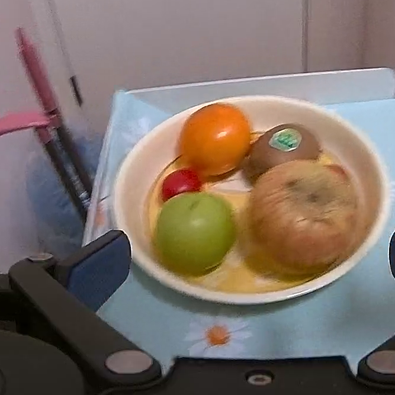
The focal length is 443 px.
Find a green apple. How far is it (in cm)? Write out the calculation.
Position in the image: (195, 229)
Edge pixels: (153, 235), (237, 235)
Size in pixels = 237 - 153 = 84 px
True size ~ 5.3 cm
Distance = focal length * true size / size in pixels = 443 * 5.3 / 84 = 28.0 cm
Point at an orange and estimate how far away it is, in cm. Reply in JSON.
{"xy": [215, 137], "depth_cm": 33.3}
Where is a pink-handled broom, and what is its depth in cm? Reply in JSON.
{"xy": [44, 104], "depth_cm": 50.1}
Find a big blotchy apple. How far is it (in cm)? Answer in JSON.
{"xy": [304, 223], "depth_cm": 24.9}
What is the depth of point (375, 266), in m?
0.296
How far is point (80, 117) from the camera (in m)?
1.456
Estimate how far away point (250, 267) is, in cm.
29.2
